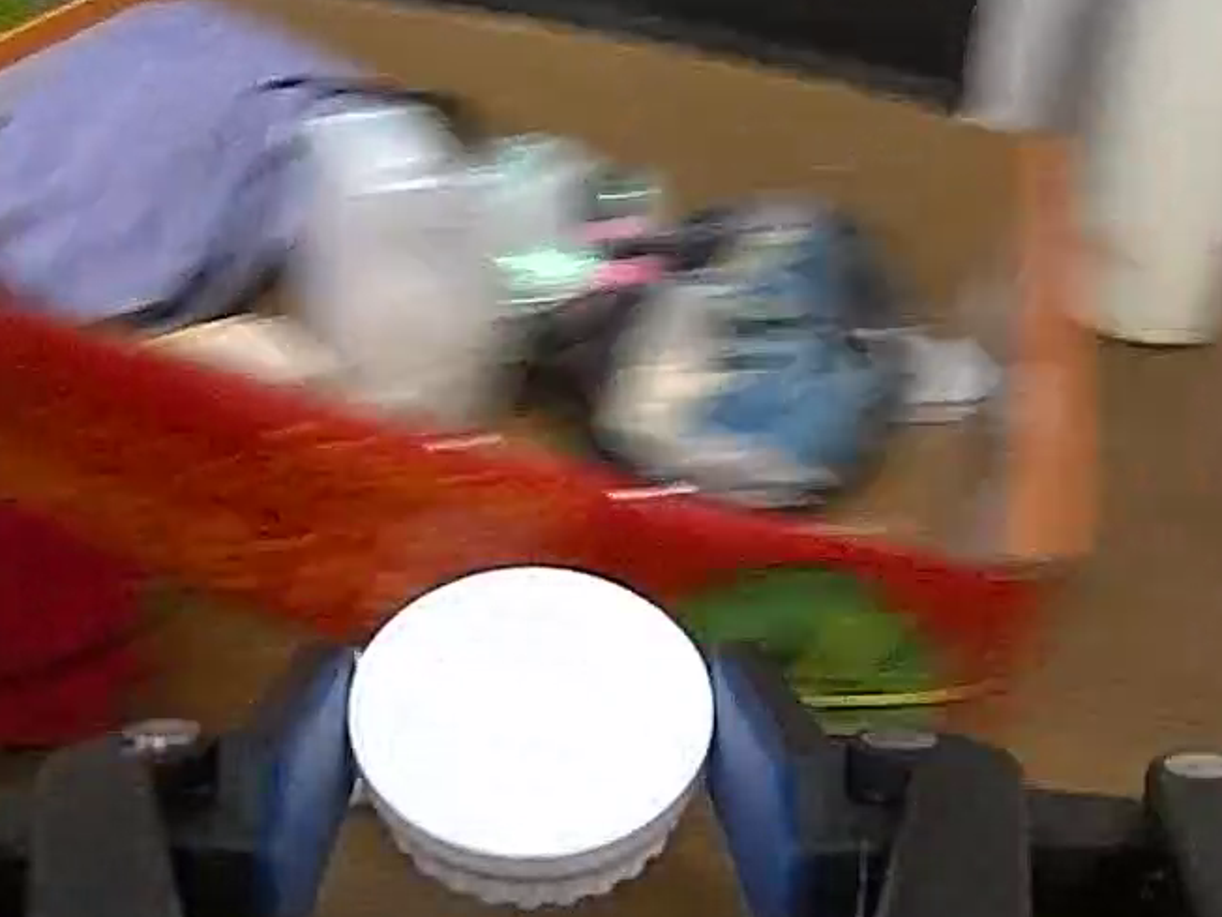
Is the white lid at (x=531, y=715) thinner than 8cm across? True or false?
true
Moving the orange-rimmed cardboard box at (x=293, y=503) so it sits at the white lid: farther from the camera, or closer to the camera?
closer
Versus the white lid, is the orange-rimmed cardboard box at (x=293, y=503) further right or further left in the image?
left
